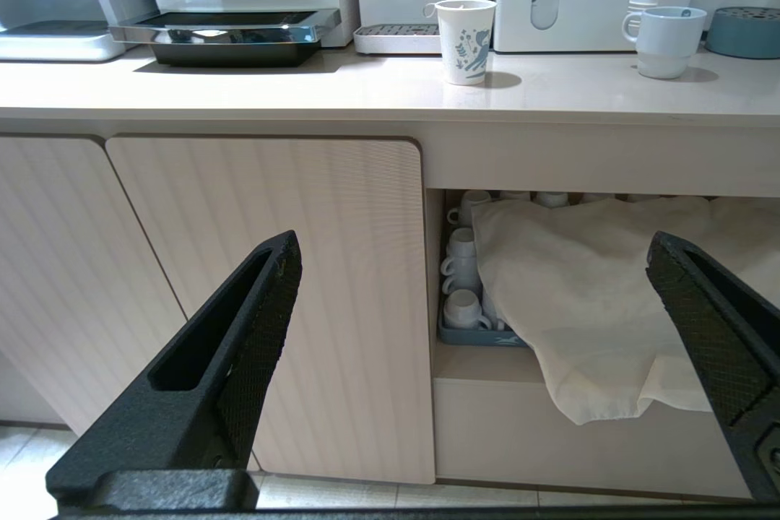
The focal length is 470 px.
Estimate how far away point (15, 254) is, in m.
0.73
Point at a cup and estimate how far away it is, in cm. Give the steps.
Position in the image: (669, 37)
Edge pixels: (632, 42), (699, 42)
Apparent size = 699 − 632 = 67 px
Actual size ≈ 8.0 cm
Distance = focal length × actual size ÷ apparent size = 470 × 8.0 ÷ 67 = 56.1 cm
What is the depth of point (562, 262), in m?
0.83
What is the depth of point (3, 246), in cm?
72.7
